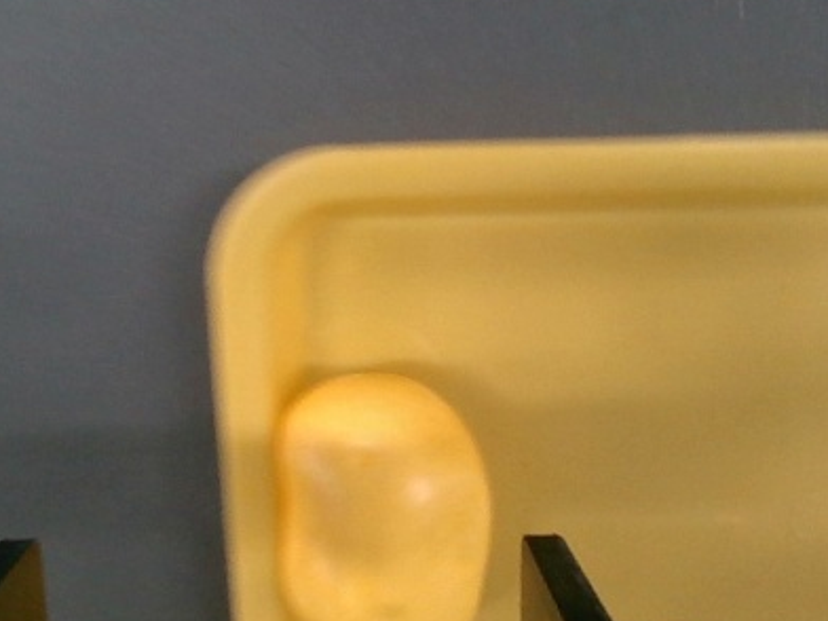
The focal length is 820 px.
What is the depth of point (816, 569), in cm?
27.7
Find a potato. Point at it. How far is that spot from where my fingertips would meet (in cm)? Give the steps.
Where the fingertips would meet: pixel (284, 591), depth ~ 16.4 cm
Potato: pixel (383, 518), depth ~ 22.6 cm
Ahead = object depth - fingertip depth = 22.6 - 16.4 = 6.2 cm
Right of the fingertips ~ 2.3 cm
Down from the fingertips ~ 0.3 cm
Straight-line distance = sqrt(ahead**2 + right**2 + down**2) = sqrt(6.2**2 + 2.3**2 + 0.3**2) = 6.6 cm
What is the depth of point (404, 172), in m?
0.231
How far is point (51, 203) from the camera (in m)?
0.255
